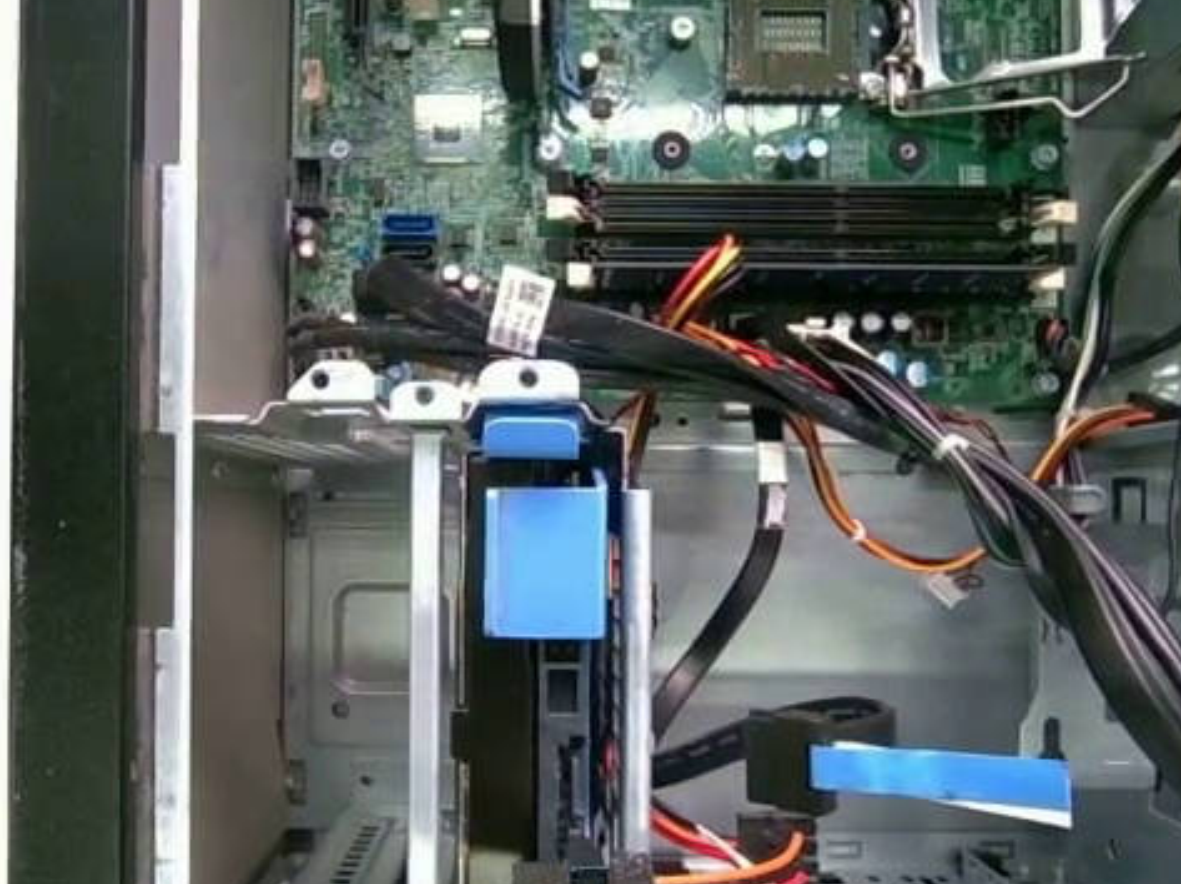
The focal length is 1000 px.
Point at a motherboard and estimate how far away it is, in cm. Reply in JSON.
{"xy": [560, 88], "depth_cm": 30.9}
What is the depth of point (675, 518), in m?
0.33
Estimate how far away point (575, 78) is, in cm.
31.3
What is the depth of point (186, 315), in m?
0.16
